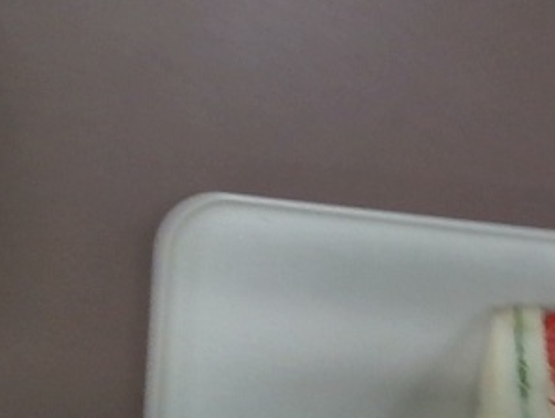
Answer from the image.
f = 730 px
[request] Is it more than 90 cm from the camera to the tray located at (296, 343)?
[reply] Nope.
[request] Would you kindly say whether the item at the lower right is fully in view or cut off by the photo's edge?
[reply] Cut off by the edge
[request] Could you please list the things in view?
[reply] A white tray, a striped white, green and red item, and a brownish-grey surface
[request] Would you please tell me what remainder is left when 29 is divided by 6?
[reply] The remainder is 5.
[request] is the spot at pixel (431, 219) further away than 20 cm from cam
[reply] Yep.
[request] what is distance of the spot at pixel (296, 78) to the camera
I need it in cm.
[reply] That's 38.1 cm.
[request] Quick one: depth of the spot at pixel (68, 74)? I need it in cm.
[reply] About 39.5 cm from the camera.
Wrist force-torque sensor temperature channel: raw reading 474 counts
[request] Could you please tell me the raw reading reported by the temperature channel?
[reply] 474 counts
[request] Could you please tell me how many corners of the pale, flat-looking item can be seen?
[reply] One of its corners is visible.
